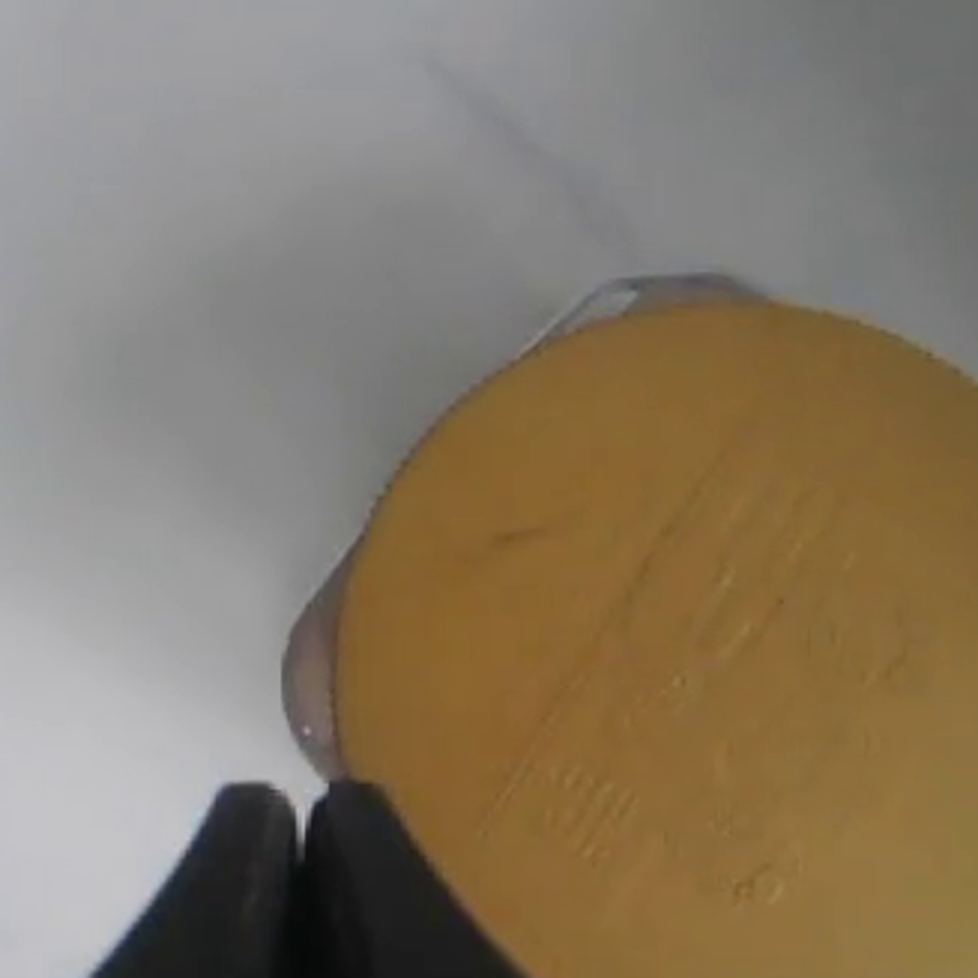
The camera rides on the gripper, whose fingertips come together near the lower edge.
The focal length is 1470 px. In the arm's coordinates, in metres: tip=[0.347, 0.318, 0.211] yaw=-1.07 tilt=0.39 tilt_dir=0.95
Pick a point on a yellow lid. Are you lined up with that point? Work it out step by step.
Yellow lid: pixel (728, 686)
Going straight down, the gripper lands at: (436, 698)
Offset right in the picture ≈ 0.042 m
Offset up in the picture ≈ 0.019 m
Picture right, in the arm's axes = (cos(yaw), sin(yaw)) = (cos(-1.07), sin(-1.07)) = (0.480, -0.877)
Picture up, in the arm's axes = (-sin(yaw), cos(yaw)) = (0.877, 0.480)
Move = offset right * picture right + offset up * picture up = 0.042 * (0.480, -0.877) + 0.019 * (0.877, 0.480) = (0.037, -0.028) m
Goal = tip + move = (0.347, 0.318) + (0.037, -0.028) = (0.384, 0.290) m
Length of the move = sqrt(0.037^2 + (-0.028)^2) = 0.046 m
Lined up (within 0.02 m)? 0.046 >= 0.02, so no
